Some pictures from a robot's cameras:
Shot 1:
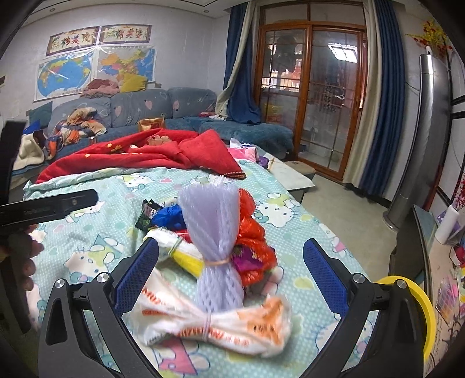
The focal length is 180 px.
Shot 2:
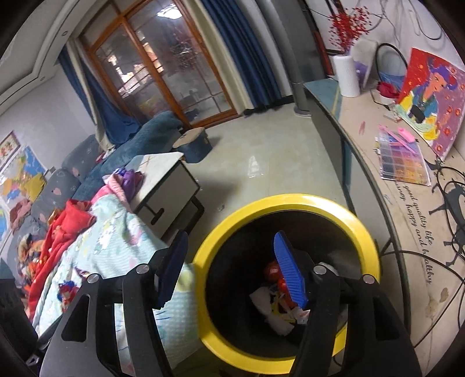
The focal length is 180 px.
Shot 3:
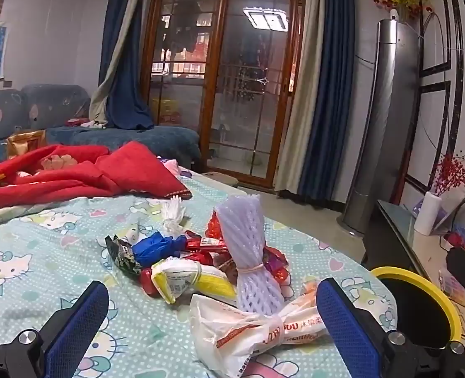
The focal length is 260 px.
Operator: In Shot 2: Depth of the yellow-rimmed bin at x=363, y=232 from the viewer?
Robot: It's roughly 183 millimeters from the lens.
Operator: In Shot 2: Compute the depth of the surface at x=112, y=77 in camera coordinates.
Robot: 1893 millimeters.
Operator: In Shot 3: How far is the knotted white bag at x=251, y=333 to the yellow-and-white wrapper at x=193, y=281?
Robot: Looks like 91 millimeters.
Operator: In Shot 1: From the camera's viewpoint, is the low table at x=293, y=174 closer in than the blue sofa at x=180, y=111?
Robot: yes
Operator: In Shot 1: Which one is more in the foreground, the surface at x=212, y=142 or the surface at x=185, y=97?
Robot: The surface at x=212, y=142 sits closer.
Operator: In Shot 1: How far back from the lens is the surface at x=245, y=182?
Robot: 475 millimeters.
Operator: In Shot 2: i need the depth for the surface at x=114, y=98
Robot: 2065 millimeters from the camera.
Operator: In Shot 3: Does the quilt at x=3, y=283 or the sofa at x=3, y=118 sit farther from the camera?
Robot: The more distant is the sofa.
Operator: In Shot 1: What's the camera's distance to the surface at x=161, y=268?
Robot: Close to 222 millimeters.
